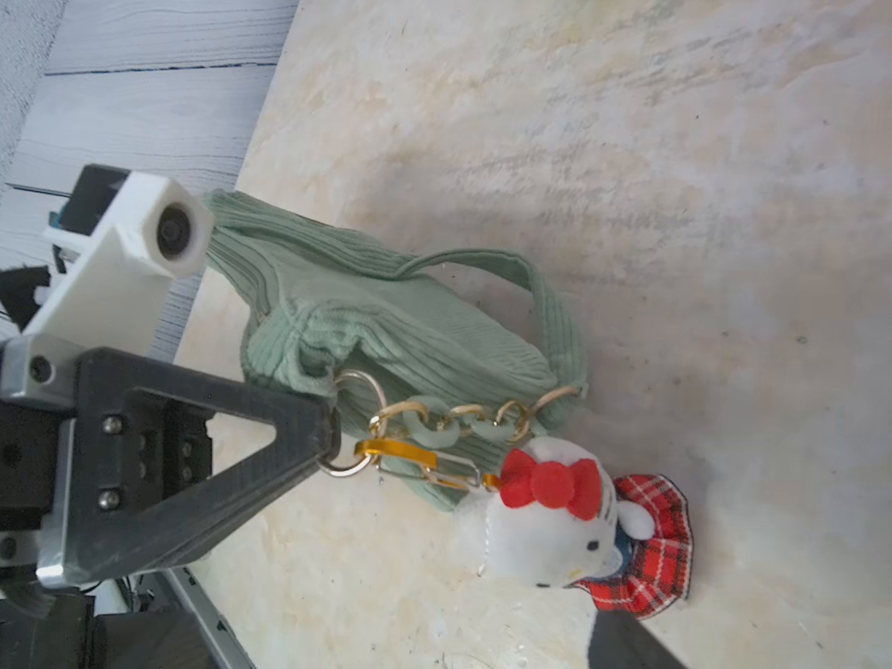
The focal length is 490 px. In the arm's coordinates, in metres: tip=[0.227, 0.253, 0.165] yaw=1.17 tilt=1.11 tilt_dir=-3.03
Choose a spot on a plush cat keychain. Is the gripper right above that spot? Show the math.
Plush cat keychain: pixel (541, 532)
Going straight down, the gripper lands at: (645, 599)
Gap right in the picture ≈ -0.006 m
Gap up in the picture ≈ 0.018 m
Picture right, in the arm's axes = (cos(yaw), sin(yaw)) = (cos(1.17), sin(1.17)) = (0.390, 0.921)
Picture up, in the arm's axes = (-sin(yaw), cos(yaw)) = (-0.921, 0.390)
Move = gap right × picture right + gap up × picture up = -0.006 × (0.390, 0.921) + 0.018 × (-0.921, 0.390) = (-0.019, 0.001) m
Target = tip + move = (0.227, 0.253) + (-0.019, 0.001) = (0.208, 0.254) m
Distance to move = √((-0.019)² + 0.001²) = 0.019 m
Lined up (within 0.02 m)? 0.019 < 0.02, so yes
